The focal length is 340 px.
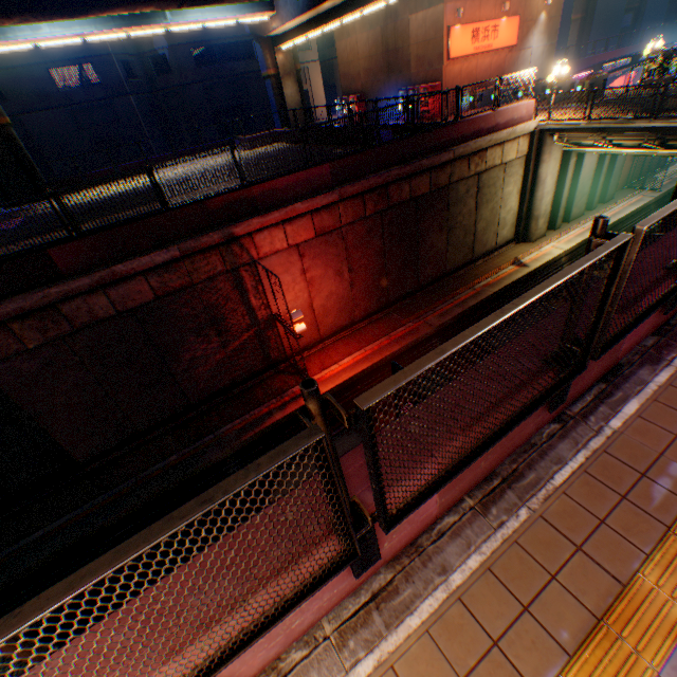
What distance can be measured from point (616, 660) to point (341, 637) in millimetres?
1863

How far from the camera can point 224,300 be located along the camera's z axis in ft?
40.1

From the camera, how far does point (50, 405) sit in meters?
10.6

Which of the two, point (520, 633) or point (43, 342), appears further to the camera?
point (43, 342)

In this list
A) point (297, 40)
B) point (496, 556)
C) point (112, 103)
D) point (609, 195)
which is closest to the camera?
point (496, 556)

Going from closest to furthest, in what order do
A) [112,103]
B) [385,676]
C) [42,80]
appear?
[385,676]
[42,80]
[112,103]

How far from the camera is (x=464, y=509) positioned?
3133 mm

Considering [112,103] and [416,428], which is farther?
[112,103]

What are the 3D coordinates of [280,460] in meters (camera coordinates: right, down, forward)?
(-0.22, 0.46, 1.27)

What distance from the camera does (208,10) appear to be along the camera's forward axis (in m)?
21.3

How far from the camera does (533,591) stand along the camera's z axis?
262cm

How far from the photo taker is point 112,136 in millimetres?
33156

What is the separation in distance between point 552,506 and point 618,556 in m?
0.52

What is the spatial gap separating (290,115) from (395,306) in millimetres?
23991

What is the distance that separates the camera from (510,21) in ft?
75.3

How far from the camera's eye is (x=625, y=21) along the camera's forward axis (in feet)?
168

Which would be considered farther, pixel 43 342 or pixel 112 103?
pixel 112 103

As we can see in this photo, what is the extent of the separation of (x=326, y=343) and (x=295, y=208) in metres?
6.10

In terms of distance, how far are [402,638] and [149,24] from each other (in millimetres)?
29782

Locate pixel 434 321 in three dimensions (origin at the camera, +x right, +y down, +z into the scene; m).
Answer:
(4.44, -0.81, 15.69)

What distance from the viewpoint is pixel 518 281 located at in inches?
695

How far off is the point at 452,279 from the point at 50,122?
125 feet

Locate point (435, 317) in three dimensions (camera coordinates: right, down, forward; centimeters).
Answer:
(454, -97, 1587)
